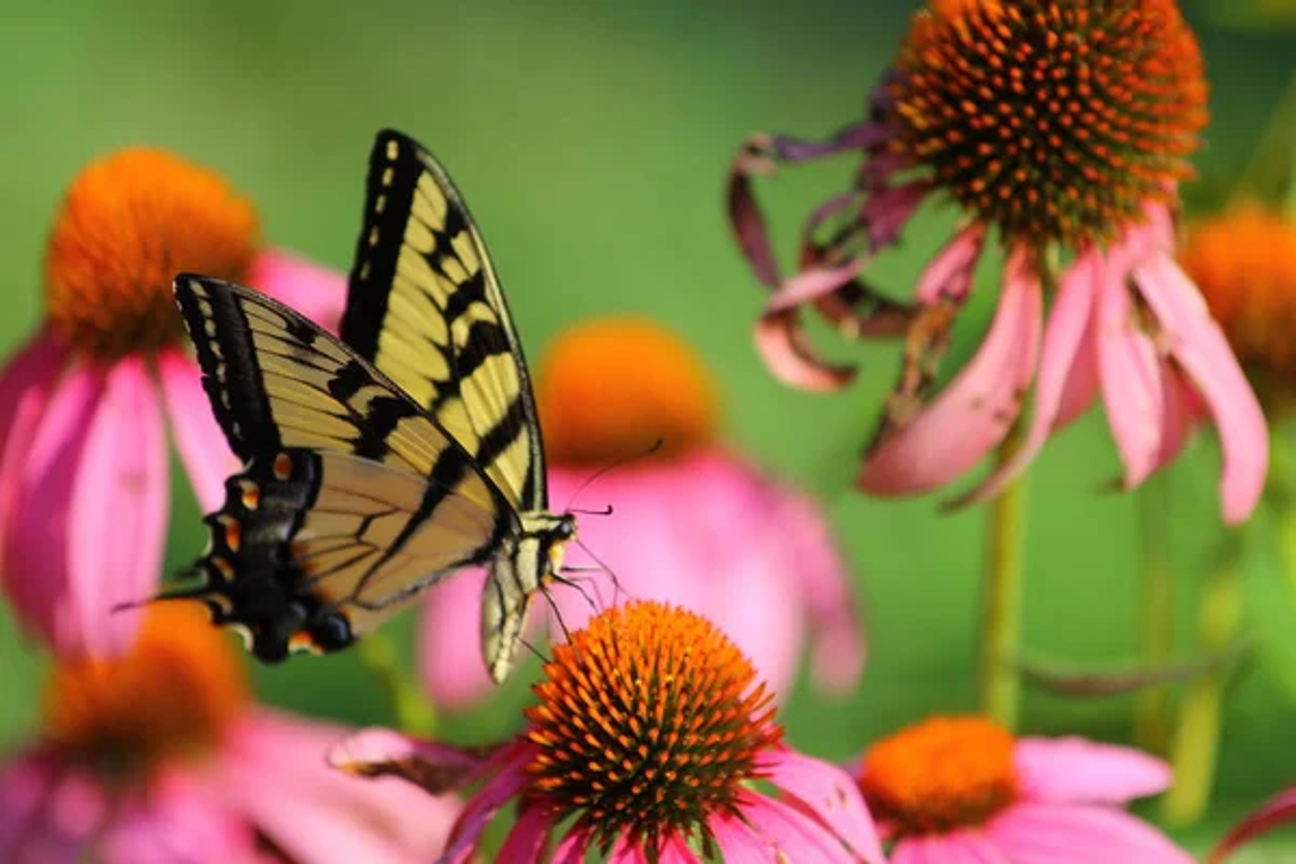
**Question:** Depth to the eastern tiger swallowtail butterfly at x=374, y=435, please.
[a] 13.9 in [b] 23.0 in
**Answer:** [a]

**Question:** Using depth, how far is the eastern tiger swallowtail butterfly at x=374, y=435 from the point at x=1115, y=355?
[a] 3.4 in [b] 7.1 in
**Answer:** [a]

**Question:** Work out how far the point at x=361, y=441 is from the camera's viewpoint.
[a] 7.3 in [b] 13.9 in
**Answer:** [b]

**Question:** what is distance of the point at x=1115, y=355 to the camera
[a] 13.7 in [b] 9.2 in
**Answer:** [a]

